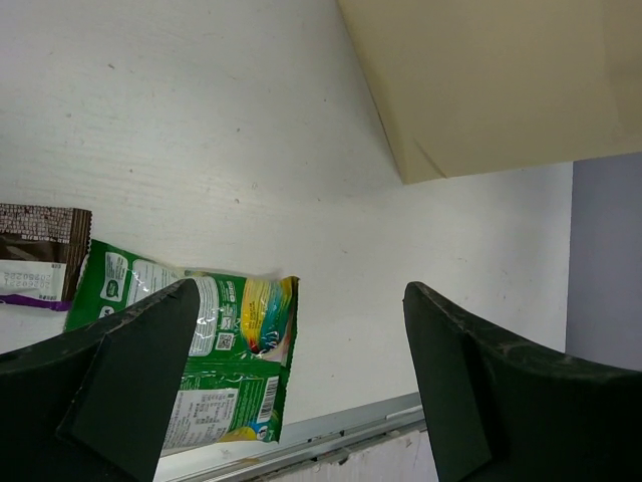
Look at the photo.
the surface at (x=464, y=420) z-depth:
8.9 centimeters
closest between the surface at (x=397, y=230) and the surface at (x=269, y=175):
the surface at (x=269, y=175)
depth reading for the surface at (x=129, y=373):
9.7 centimeters
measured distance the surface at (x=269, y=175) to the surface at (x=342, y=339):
17.1 centimeters
